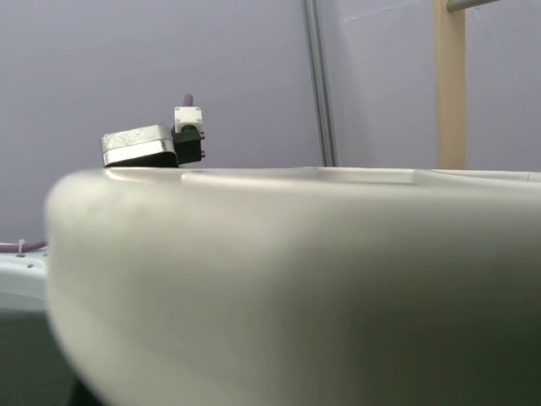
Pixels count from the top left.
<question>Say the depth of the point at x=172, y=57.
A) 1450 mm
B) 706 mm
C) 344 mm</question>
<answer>B) 706 mm</answer>
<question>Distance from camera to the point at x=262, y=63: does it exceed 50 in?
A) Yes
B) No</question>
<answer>B) No</answer>
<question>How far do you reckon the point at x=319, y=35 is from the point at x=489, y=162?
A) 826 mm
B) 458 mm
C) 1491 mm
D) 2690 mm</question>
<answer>B) 458 mm</answer>
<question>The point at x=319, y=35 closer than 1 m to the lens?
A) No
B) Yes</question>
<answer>B) Yes</answer>
